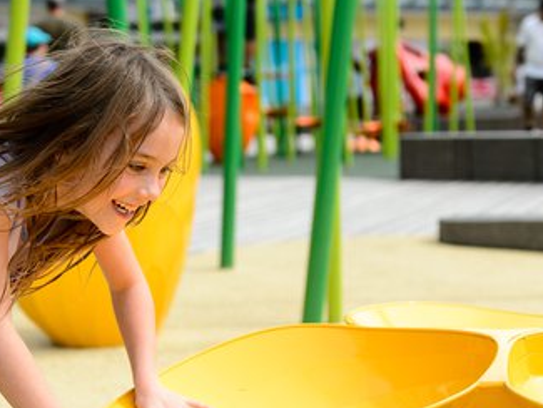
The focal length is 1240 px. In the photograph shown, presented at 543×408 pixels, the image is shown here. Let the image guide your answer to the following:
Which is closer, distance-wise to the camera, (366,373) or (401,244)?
(366,373)

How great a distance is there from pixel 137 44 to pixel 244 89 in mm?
11129

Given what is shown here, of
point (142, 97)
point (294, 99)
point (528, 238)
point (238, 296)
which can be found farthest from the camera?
point (294, 99)

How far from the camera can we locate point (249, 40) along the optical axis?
13.5m

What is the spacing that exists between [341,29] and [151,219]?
2.74 ft

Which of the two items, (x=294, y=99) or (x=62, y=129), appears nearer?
(x=62, y=129)

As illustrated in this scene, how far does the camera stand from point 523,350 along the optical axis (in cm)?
150

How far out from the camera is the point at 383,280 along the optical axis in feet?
16.4

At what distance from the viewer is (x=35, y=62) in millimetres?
1720

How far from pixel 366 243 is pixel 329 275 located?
293cm

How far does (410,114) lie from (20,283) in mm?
16468

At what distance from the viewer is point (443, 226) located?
20.5ft

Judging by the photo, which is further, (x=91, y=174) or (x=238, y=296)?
(x=238, y=296)

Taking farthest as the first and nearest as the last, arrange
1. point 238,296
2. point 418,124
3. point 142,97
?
point 418,124
point 238,296
point 142,97

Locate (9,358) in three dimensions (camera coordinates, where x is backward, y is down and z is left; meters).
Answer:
(-1.45, 0.18, 0.30)

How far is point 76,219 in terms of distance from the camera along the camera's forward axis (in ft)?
5.37

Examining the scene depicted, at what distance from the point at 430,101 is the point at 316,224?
9.79 m

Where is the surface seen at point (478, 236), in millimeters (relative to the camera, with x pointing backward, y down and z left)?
(-6058, 160, -1017)

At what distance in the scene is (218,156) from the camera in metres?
13.5

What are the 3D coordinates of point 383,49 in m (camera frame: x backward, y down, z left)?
(-11.84, -1.48, -1.07)

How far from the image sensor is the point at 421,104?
1533 centimetres

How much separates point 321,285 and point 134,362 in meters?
1.53

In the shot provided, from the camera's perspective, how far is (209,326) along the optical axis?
3.94m
